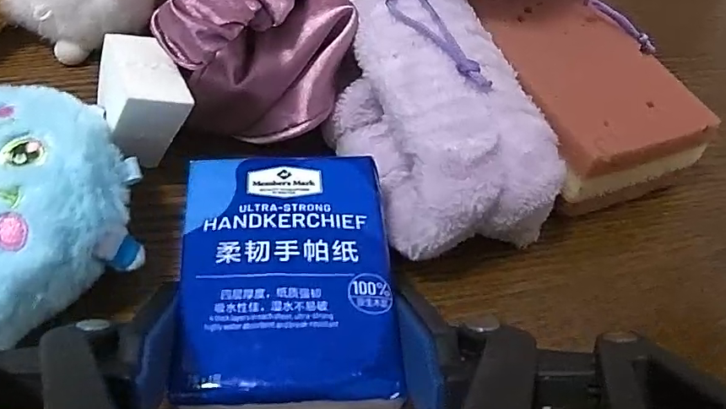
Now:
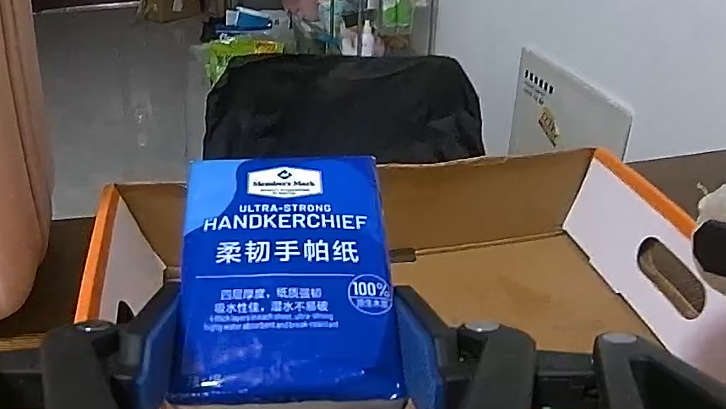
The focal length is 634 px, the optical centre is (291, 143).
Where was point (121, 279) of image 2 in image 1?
out of view
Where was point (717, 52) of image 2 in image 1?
out of view
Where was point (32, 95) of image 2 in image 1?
out of view
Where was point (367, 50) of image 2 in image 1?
out of view
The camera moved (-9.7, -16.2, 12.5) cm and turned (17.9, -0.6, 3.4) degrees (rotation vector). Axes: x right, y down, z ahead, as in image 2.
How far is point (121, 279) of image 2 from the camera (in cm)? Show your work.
In image 1: out of view, so can't triangulate
Depth ≈ 31.3 cm
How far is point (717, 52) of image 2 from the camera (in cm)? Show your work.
In image 1: out of view, so can't triangulate
Depth ≈ 83.4 cm
